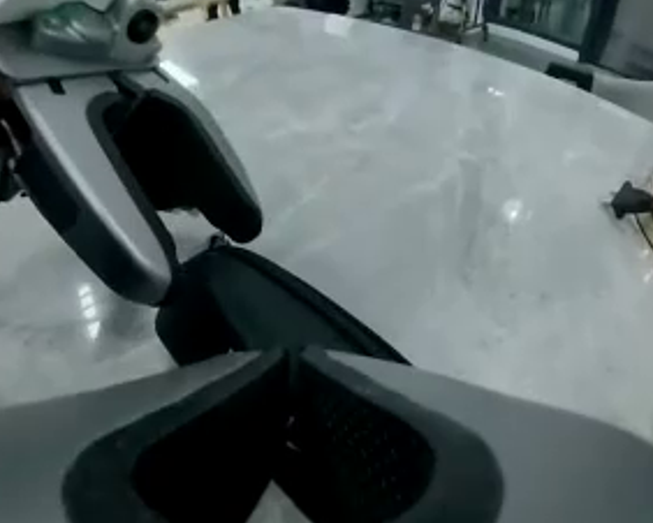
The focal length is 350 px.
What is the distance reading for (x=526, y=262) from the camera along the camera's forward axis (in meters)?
0.222

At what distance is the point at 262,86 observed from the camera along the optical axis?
383 millimetres

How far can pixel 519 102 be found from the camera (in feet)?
1.164

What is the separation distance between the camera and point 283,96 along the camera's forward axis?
368mm

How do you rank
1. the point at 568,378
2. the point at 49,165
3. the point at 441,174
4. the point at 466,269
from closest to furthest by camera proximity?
the point at 49,165 → the point at 568,378 → the point at 466,269 → the point at 441,174

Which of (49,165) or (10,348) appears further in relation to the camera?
(10,348)

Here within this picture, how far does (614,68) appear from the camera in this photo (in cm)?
201.5

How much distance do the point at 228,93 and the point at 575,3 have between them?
306.9 cm

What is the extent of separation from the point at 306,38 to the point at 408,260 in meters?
0.463

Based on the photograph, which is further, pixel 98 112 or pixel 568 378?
pixel 568 378

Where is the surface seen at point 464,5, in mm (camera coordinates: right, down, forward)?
(1126, -1915, 2164)

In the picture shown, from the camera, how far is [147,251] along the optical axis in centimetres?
10.6

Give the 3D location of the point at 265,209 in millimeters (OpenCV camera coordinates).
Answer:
(-46, -38, 256)

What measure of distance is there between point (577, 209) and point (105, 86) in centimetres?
32.6

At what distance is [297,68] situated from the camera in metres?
0.419

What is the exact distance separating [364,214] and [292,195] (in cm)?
5.8

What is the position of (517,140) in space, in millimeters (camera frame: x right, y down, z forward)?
(189, -111, 307)

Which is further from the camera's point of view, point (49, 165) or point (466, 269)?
point (466, 269)

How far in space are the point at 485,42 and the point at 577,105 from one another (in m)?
2.698

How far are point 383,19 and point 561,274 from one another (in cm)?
260.6

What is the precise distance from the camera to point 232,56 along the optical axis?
1.495 ft

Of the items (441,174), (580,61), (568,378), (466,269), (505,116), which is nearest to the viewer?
(568,378)

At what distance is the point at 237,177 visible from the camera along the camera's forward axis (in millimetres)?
170
